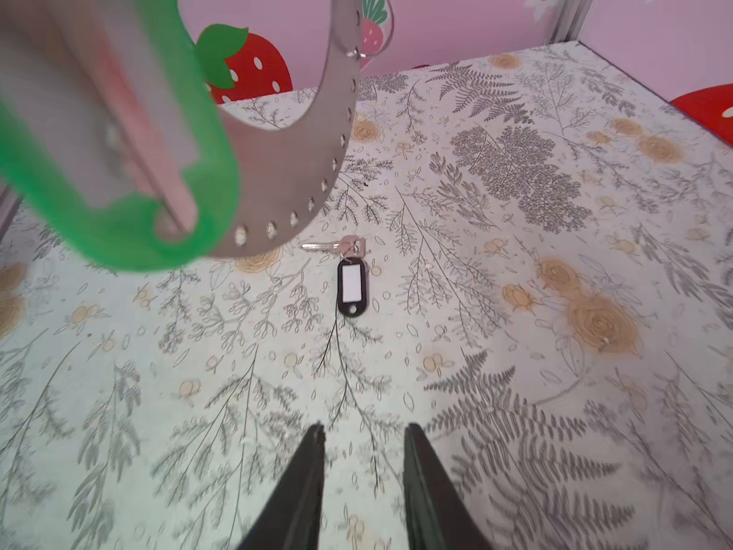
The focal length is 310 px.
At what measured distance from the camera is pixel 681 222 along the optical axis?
10.26 inches

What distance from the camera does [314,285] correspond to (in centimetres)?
24.2

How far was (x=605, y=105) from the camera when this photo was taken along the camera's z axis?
35.4 centimetres

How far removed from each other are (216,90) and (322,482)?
19.73 inches

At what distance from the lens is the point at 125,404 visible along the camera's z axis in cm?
20.0

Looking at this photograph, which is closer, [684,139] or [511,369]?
[511,369]

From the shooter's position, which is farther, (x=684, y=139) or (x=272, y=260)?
(x=684, y=139)

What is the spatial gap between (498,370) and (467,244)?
98 millimetres

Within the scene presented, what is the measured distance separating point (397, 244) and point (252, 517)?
19.3 cm

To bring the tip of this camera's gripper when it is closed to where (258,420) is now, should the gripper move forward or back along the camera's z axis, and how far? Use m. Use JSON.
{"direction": "forward", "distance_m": 0.096}

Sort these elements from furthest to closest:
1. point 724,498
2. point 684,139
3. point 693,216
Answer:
point 684,139 → point 693,216 → point 724,498

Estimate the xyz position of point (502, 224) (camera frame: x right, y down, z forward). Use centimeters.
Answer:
(11.8, -4.1, 26.6)

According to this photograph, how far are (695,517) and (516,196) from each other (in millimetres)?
222

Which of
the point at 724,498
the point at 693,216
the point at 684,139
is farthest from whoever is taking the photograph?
the point at 684,139

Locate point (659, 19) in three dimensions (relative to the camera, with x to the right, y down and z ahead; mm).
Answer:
(357, -292, 372)

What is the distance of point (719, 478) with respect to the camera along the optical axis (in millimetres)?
169

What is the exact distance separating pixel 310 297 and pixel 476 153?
8.72 inches

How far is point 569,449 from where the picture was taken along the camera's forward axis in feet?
0.584

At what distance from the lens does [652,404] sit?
0.189 meters

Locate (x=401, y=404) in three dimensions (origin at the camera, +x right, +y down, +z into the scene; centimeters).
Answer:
(2.2, 7.5, 19.4)

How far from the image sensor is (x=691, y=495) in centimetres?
16.6

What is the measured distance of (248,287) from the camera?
0.796ft

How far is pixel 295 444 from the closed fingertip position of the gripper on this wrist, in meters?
0.108

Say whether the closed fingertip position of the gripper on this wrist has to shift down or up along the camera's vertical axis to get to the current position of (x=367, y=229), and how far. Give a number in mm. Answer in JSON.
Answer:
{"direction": "up", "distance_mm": 86}

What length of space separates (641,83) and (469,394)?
1.559ft

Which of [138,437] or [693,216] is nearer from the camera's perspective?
[138,437]

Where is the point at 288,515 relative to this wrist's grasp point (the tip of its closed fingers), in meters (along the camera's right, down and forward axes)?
(-0.014, -0.003, -0.033)
